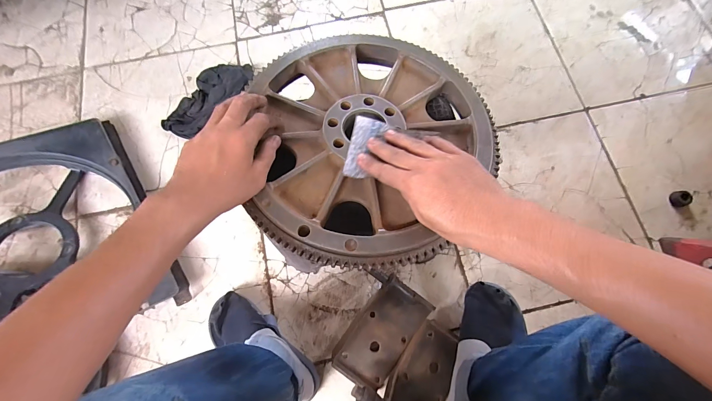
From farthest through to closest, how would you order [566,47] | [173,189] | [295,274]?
[566,47], [295,274], [173,189]

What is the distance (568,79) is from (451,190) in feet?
2.346

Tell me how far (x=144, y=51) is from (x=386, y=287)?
33.68 inches

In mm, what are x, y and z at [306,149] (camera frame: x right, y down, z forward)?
(-58, -60, 367)

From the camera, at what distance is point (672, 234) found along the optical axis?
2.150 feet

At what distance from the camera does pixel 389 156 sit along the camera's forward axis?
324mm

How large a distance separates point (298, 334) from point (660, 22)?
45.27 inches

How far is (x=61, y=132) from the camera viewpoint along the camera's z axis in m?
0.693

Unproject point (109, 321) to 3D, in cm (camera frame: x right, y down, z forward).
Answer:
(-16.5, 8.1, 20.8)

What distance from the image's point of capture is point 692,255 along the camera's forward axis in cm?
60.9

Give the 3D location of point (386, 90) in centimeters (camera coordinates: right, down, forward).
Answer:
(3.9, -13.9, 39.4)

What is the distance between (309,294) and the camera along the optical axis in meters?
0.642

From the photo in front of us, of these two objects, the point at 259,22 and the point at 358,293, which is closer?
the point at 358,293

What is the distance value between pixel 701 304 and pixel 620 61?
83.3 cm

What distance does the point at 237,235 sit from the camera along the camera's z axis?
68.1 cm

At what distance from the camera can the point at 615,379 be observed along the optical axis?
26.7 centimetres

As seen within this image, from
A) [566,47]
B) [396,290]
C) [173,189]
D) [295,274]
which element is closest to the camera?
[173,189]

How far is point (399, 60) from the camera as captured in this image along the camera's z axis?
414mm

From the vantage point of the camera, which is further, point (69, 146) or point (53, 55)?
point (53, 55)

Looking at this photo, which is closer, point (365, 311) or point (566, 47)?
point (365, 311)

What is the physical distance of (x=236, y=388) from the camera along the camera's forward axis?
0.369 m

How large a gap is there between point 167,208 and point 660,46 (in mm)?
1111

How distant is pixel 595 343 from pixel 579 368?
32 mm
